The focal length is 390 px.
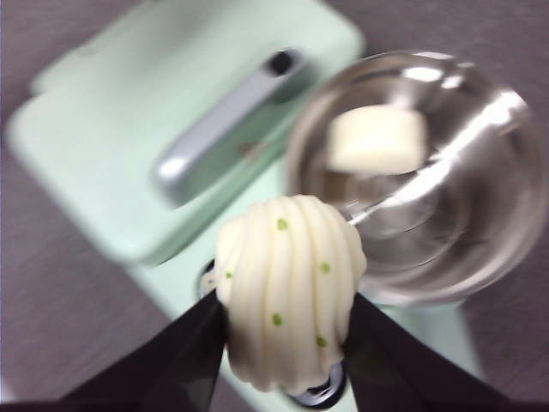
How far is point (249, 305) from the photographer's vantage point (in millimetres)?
102

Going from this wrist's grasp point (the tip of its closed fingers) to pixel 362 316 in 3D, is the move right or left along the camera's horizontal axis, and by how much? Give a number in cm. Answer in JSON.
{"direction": "right", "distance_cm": 1.9}

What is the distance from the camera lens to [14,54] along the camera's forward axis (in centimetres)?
41.1

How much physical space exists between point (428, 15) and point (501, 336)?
33.7cm

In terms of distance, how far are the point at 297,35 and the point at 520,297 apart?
29.8 centimetres

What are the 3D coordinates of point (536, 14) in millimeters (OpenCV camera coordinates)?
(284, -213, 429)

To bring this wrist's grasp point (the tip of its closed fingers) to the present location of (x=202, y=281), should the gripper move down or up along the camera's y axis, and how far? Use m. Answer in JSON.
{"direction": "down", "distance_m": 0.026}

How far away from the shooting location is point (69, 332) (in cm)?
33.6

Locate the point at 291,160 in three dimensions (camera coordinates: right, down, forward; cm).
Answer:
(0.6, -2.7, 23.3)

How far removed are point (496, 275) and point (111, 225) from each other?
9.67 inches

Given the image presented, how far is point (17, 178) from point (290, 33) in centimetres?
29.0

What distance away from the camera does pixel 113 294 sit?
0.345m

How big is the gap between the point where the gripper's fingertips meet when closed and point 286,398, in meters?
0.181

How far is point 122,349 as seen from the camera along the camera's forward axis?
332 millimetres

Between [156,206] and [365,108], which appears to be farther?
[156,206]

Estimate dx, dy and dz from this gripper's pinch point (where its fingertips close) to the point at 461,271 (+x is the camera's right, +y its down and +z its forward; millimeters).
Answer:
(103, 9, 102)

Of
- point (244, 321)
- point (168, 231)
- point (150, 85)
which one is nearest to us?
point (244, 321)

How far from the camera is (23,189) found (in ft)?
1.216

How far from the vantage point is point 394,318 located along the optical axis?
0.796 ft

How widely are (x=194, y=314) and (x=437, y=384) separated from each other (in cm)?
5.9

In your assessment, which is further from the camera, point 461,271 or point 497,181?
point 497,181

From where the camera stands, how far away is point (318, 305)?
100mm

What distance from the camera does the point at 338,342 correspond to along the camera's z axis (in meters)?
0.103

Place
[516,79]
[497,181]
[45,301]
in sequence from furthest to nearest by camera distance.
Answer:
1. [516,79]
2. [45,301]
3. [497,181]

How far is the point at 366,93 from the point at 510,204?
0.112m

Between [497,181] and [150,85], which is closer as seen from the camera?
[497,181]

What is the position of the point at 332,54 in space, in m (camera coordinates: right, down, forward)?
(0.041, -0.120, 0.309)
